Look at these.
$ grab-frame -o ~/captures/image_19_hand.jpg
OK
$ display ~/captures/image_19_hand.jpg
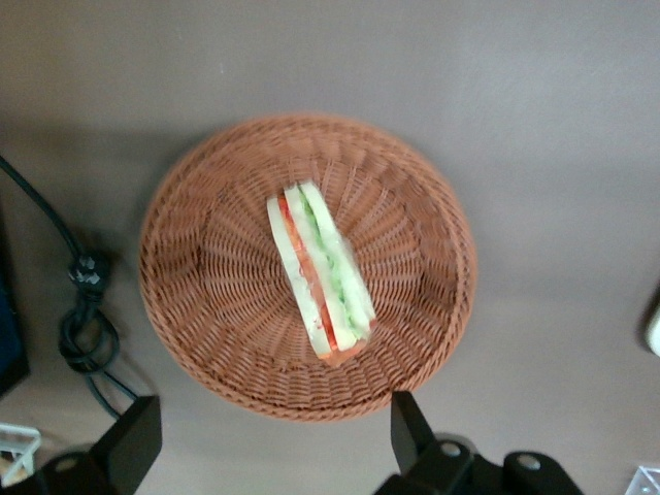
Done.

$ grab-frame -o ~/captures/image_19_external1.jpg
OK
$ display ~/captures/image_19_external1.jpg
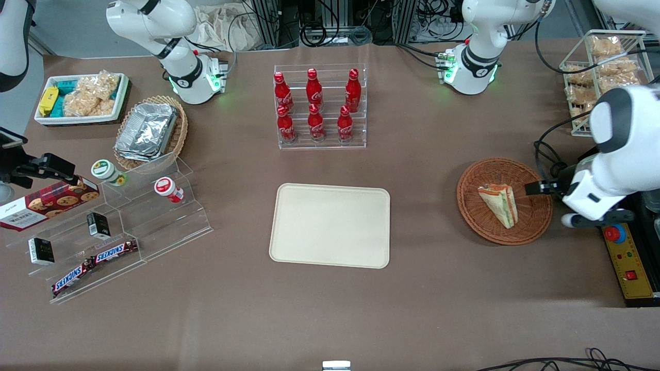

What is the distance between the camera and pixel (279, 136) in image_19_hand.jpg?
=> about 0.310 m
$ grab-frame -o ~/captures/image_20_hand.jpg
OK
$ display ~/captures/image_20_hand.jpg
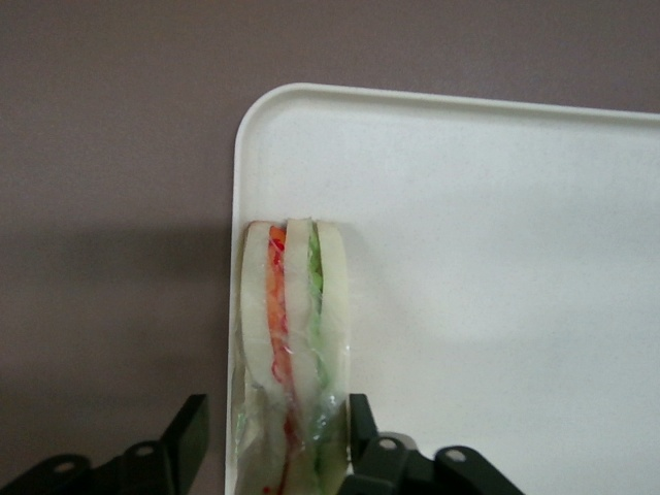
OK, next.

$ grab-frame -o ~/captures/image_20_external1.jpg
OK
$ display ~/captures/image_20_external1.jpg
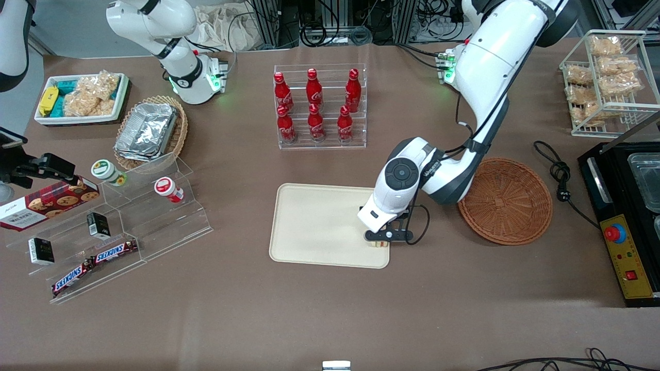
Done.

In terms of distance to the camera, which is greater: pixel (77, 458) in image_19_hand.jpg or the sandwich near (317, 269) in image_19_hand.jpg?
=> the sandwich near (317, 269) in image_19_hand.jpg
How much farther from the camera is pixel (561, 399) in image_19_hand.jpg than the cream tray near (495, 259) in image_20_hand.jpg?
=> 0.221 m
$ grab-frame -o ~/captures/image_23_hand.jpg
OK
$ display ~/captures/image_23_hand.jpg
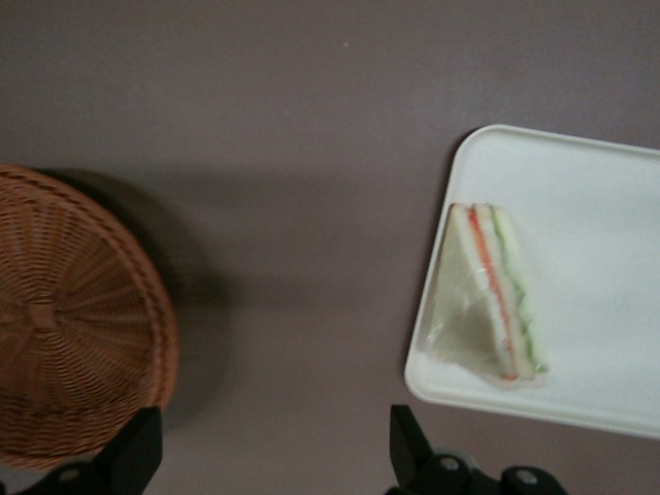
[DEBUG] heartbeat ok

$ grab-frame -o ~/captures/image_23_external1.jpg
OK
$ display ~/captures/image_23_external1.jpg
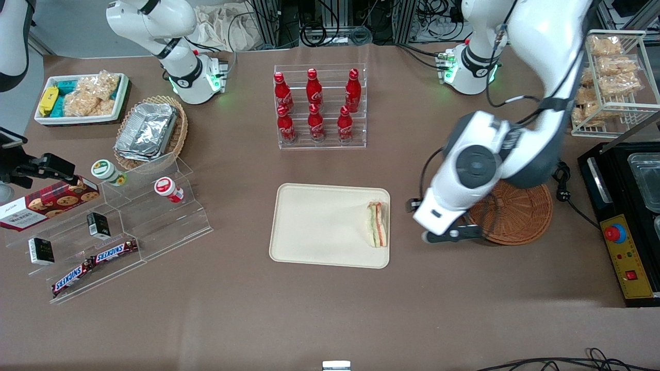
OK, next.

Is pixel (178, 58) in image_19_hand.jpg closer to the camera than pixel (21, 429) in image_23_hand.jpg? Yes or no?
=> yes
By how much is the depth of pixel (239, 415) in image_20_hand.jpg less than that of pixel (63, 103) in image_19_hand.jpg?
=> 0.191 m
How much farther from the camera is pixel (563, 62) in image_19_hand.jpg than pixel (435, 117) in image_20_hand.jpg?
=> 0.115 m
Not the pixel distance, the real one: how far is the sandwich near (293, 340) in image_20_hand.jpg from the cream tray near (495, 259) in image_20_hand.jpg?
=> about 0.134 m
